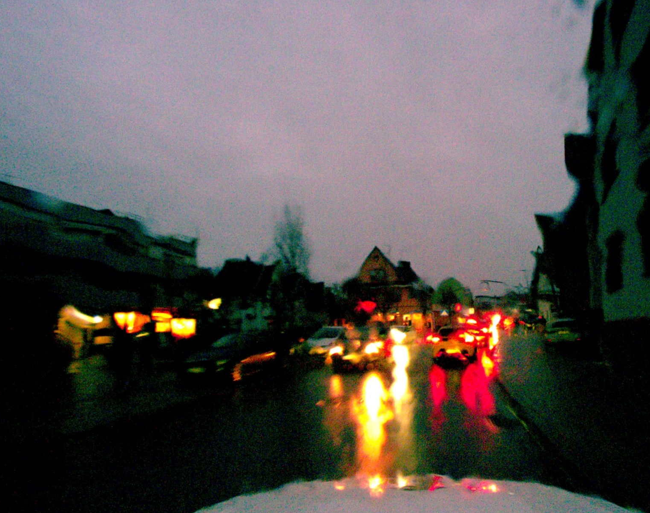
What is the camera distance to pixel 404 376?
1130 centimetres

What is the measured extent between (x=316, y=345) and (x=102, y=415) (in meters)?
11.7

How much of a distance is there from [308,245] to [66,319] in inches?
337

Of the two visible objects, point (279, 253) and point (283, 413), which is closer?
point (283, 413)

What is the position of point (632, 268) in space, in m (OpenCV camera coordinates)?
(6.60, 0.18, 7.92)

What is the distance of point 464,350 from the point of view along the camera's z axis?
14.6 meters

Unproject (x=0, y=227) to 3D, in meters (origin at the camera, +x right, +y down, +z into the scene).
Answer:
(-17.22, -1.23, 26.77)

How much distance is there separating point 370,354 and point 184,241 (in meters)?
32.2

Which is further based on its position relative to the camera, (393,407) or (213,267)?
(213,267)

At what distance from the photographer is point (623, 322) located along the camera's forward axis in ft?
27.6

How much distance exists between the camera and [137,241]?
3810 cm

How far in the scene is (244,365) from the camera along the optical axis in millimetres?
12401

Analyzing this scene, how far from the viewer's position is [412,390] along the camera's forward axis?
347 inches

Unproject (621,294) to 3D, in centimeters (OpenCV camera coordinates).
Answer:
(716, 82, 890)

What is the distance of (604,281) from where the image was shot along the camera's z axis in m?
11.1

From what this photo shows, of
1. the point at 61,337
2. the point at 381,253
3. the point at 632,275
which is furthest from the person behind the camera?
the point at 381,253

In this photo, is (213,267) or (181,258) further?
(181,258)

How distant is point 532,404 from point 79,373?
1170 centimetres

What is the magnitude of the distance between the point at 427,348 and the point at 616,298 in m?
7.08

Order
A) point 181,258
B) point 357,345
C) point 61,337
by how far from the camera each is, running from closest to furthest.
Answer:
point 61,337 → point 357,345 → point 181,258

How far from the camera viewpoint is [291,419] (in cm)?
674

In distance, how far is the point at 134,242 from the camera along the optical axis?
124 ft

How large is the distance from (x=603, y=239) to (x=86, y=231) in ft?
110
